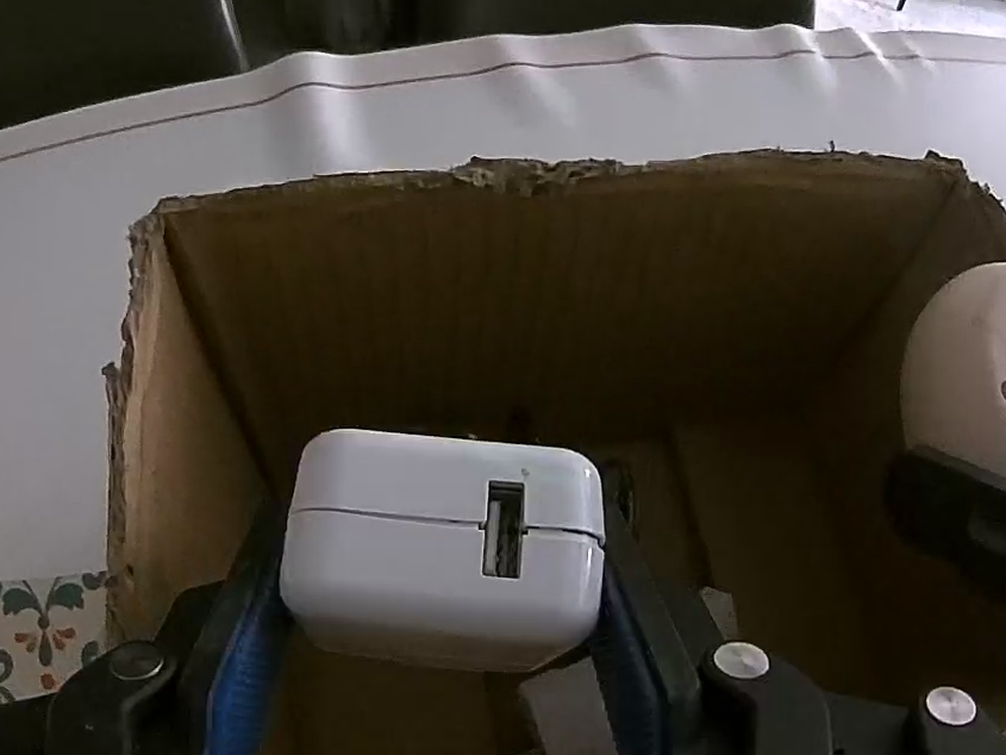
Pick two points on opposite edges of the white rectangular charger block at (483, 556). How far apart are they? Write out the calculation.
Actual size: about 4.2 cm
Endpoints: (285, 538), (603, 567)
Apparent size = sqrt((603 - 285)^2 + (567 - 538)^2) = 319 px
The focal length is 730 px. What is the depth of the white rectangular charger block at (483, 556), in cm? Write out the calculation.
Depth = focal length * actual size / apparent size = 730 * 4.2 / 319 = 9.6 cm
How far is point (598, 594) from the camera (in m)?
0.092
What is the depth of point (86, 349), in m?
0.312
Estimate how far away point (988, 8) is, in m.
2.014
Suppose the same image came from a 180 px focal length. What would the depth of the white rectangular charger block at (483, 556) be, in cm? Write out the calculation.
Depth = focal length * actual size / apparent size = 180 * 4.2 / 319 = 2.4 cm
